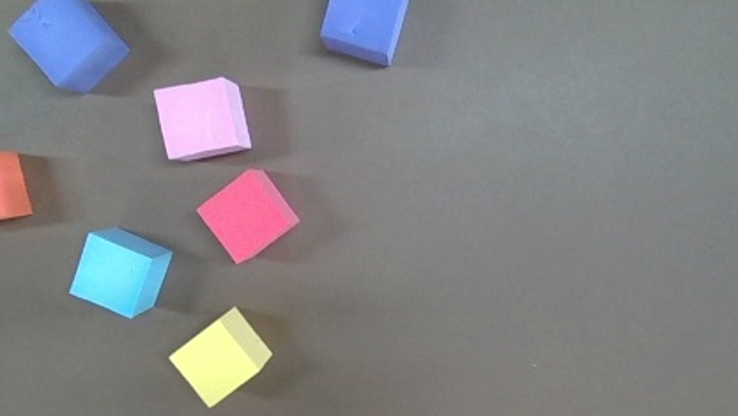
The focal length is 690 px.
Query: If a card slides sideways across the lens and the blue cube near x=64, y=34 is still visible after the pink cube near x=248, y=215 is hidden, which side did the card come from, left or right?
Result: right
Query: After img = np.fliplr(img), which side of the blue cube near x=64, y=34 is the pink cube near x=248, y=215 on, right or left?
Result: left
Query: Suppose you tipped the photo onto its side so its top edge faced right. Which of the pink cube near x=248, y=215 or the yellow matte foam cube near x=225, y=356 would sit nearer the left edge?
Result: the yellow matte foam cube
